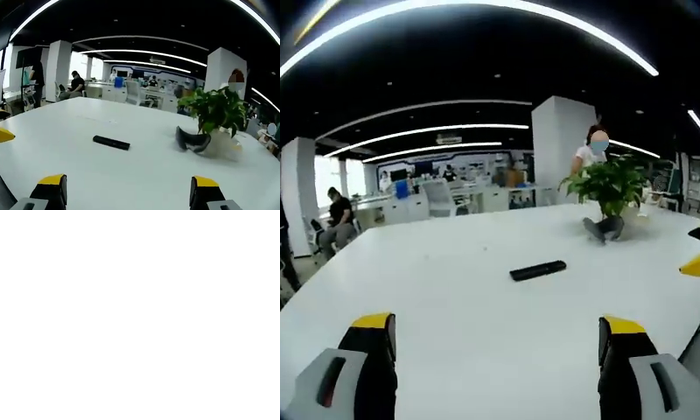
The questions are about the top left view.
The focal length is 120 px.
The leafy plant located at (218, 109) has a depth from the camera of 40.6 centimeters.
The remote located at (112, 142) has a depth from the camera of 41.2 centimeters.
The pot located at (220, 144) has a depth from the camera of 40.7 centimeters.
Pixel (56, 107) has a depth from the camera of 74.9 centimeters.
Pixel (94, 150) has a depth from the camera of 35.4 centimeters.
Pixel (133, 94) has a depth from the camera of 230.2 centimeters.
